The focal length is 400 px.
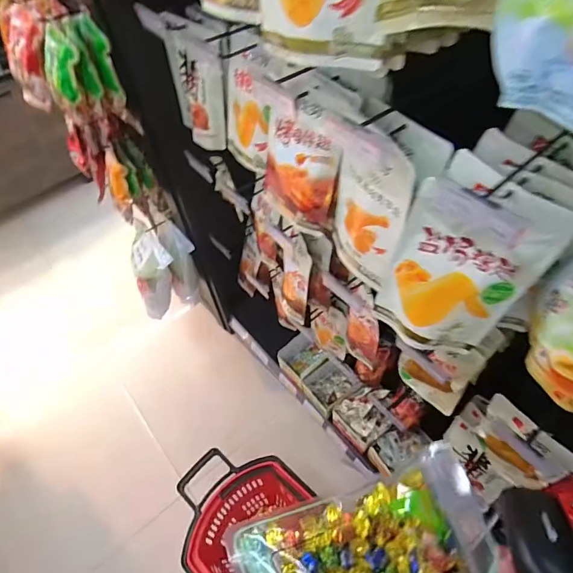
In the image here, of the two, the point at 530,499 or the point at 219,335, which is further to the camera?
the point at 219,335

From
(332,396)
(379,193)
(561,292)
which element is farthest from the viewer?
(332,396)

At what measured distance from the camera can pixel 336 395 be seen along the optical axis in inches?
57.77

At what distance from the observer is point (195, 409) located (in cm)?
176.0

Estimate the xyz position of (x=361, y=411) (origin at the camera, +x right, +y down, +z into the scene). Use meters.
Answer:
(0.234, 0.389, 1.247)

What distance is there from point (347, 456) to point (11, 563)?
4.083 ft

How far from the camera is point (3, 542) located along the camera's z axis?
143.7 cm

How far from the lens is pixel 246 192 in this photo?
3.748ft

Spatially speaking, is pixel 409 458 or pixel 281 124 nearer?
pixel 281 124

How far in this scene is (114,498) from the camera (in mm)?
1591

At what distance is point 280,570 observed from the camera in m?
0.40

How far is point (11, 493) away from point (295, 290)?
145.0cm

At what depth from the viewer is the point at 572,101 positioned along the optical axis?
1.003ft

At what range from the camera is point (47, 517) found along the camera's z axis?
4.995ft

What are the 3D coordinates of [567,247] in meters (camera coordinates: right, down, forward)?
(0.321, -0.044, 0.457)

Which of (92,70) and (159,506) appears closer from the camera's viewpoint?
(92,70)

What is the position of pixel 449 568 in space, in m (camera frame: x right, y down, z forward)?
(0.168, 0.291, 0.412)

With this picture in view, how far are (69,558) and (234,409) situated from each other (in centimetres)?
78.1

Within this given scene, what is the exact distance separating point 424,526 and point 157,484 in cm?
148.1

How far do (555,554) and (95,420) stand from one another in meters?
1.79

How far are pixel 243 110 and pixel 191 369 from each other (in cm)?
128.6

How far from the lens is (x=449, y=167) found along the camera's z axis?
52.0 centimetres

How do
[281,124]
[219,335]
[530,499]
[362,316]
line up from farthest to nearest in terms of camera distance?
[219,335]
[362,316]
[281,124]
[530,499]
